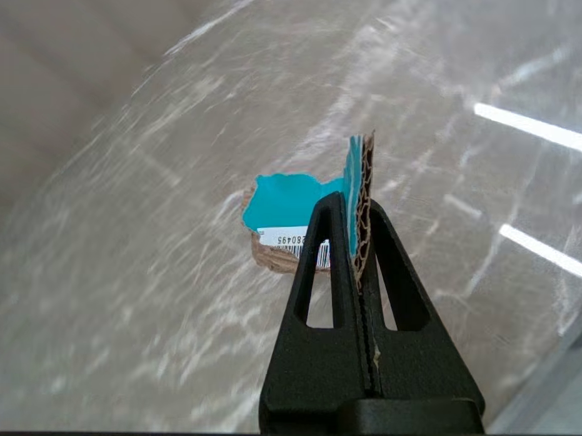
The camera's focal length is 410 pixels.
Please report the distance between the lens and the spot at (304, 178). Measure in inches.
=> 11.5 in
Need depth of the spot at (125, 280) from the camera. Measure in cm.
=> 33.5 cm
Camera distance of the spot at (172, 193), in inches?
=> 14.5 in
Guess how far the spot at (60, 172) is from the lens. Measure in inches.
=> 19.0 in
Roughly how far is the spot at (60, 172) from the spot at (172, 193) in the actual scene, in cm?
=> 19.9 cm
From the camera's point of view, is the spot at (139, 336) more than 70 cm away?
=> no
